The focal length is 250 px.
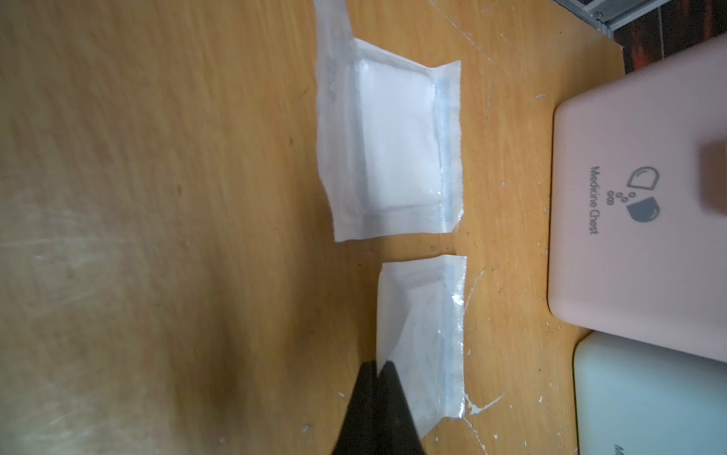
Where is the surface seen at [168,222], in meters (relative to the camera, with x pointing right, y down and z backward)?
(-0.073, -0.003, -0.092)

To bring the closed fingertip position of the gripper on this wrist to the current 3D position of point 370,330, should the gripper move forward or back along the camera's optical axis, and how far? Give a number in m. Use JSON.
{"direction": "forward", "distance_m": 0.040}

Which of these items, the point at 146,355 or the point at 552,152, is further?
the point at 552,152

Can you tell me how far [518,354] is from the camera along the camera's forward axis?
0.215 metres

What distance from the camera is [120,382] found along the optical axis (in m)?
0.084

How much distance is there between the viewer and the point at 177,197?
3.67 inches

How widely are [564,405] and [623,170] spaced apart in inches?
8.74

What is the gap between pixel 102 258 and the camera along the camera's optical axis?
8.3 cm

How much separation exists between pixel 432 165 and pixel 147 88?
0.137 metres

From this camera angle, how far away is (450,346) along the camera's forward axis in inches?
6.49

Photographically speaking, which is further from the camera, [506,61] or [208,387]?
[506,61]

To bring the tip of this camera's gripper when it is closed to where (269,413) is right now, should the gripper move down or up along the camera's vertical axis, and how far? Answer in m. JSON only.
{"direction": "down", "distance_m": 0.021}

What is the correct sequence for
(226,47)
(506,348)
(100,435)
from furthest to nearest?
(506,348) → (226,47) → (100,435)

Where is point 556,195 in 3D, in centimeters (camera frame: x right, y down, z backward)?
(17.8, -3.2, -24.7)

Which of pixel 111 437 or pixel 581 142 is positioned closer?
pixel 111 437

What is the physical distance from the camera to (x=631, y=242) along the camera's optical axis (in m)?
0.197

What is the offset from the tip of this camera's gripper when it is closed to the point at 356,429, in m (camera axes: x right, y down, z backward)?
(-0.004, -0.004, 0.032)

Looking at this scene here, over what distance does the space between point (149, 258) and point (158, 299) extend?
0.046 ft

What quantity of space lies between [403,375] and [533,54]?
0.287 m

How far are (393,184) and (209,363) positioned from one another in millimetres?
112

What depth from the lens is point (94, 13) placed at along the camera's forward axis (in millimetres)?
83

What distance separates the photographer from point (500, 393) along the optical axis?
0.658 feet

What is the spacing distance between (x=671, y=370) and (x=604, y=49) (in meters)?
0.385

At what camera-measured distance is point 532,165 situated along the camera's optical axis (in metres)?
0.236

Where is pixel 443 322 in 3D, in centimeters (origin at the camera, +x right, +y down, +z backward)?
(4.5, 5.4, -16.2)

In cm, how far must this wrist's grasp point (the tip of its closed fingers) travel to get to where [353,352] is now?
3.6

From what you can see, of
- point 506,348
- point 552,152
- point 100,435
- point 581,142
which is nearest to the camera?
point 100,435
